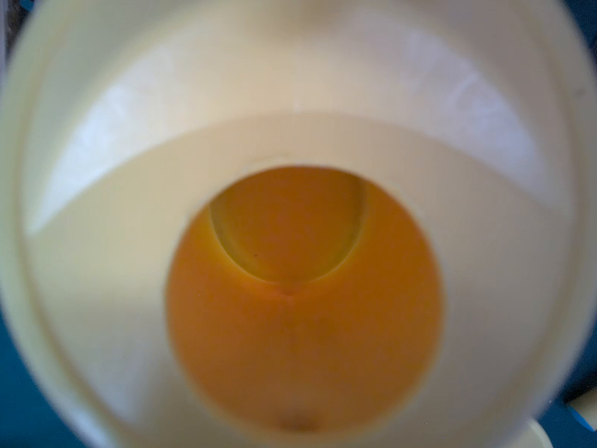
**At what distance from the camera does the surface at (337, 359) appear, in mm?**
About 85 millimetres from the camera.

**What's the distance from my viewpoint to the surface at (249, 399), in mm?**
Close to 67 millimetres.

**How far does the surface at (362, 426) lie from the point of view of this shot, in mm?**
That's 63 millimetres.

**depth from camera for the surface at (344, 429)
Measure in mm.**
Roughly 60 millimetres from the viewpoint.

